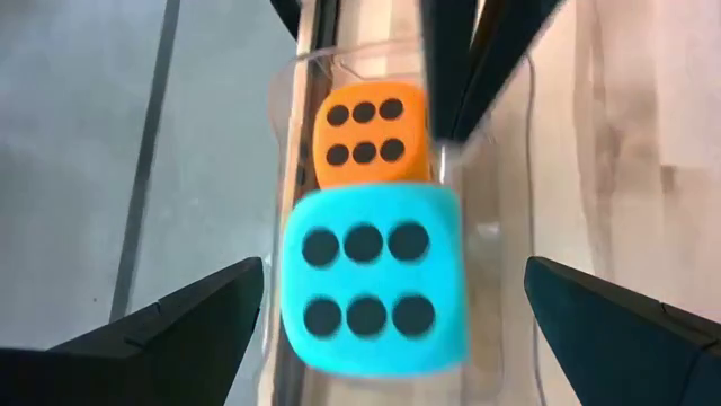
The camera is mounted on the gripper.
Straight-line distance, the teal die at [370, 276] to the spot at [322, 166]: 12 cm.
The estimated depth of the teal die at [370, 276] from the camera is 15 cm.
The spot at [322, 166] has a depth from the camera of 25 cm.
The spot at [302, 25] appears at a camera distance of 37 cm.
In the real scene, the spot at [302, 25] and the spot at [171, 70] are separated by 146 cm, point to point.
